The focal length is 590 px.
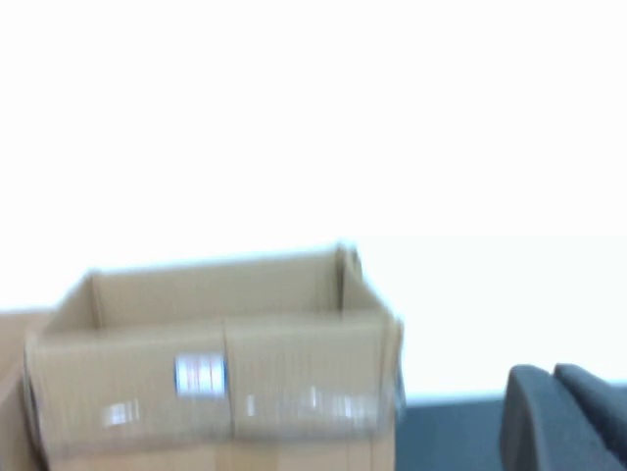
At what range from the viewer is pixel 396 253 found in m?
0.66

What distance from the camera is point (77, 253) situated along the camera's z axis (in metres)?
0.62

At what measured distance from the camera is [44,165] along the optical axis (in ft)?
1.94

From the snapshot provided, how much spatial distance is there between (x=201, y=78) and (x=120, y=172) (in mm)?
123

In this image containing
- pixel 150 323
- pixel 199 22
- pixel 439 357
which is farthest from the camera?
pixel 439 357

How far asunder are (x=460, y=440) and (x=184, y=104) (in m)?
0.44

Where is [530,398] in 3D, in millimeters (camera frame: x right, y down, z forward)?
(37, 25, 101)

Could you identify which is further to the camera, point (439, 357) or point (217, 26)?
point (439, 357)

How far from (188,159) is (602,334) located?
524 millimetres

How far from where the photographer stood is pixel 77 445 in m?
0.46

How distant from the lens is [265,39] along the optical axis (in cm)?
57.5

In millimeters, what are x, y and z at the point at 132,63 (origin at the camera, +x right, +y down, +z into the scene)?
(-170, -177, 570)

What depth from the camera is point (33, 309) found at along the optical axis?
2.039 feet

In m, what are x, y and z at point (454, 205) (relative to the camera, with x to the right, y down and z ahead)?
(0.155, -0.047, 0.648)

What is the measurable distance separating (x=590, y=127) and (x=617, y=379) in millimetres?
318

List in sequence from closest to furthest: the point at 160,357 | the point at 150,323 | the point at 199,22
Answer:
1. the point at 160,357
2. the point at 199,22
3. the point at 150,323

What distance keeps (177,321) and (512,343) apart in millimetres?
390

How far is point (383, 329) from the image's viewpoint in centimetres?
45.4

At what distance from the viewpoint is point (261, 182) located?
61.7 cm

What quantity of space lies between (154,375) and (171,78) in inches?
11.43

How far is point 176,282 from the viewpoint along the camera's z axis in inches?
24.27

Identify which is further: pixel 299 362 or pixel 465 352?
pixel 465 352

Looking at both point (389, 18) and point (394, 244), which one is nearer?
point (389, 18)
